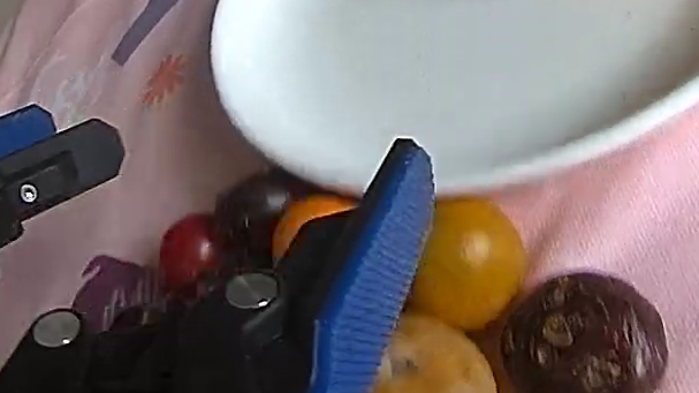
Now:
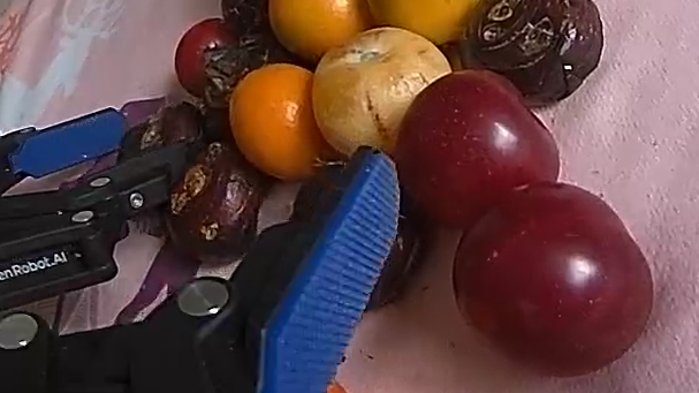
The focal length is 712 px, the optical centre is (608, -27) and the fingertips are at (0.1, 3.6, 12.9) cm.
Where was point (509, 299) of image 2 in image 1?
out of view
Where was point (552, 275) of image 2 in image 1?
out of view
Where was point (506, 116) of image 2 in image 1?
out of view
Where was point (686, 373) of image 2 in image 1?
out of view
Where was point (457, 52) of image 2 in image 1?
[503, 358]
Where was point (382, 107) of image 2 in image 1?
out of view
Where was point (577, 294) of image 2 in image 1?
out of view
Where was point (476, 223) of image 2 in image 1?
out of view
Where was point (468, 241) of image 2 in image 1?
out of view
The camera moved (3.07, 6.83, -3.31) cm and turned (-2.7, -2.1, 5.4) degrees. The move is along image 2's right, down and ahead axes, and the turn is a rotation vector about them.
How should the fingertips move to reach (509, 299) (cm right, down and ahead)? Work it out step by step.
Same point in image 1: out of view, so can't triangulate
Estimated depth ~ 12.3 cm
Right of the camera ~ -1.9 cm
Down from the camera ~ 6.1 cm
Offset = (right, down, depth) - fingertips = (-1.9, 6.1, 12.3) - (0.1, 3.6, 12.9) = (-2.0, 2.5, -0.6) cm
Between the fingers? no
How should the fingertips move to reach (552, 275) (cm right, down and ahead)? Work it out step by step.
Same point in image 1: out of view, so can't triangulate
Estimated depth ~ 12.2 cm
Right of the camera ~ -1.0 cm
Down from the camera ~ 5.5 cm
Offset = (right, down, depth) - fingertips = (-1.0, 5.5, 12.2) - (0.1, 3.6, 12.9) = (-1.1, 1.9, -0.7) cm
Between the fingers? maybe
